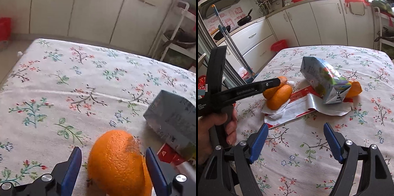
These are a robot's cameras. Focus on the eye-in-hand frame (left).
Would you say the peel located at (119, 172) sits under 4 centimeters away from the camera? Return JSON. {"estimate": false}
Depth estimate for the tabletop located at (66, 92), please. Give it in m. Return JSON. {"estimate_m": 0.198}
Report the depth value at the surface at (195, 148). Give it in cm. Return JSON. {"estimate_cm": 14.3}
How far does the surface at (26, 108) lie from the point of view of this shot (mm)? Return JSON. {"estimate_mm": 165}
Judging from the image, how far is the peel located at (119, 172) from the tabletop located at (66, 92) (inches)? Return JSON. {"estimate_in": 5.2}
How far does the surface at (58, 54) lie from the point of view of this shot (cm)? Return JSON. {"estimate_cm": 26.0}
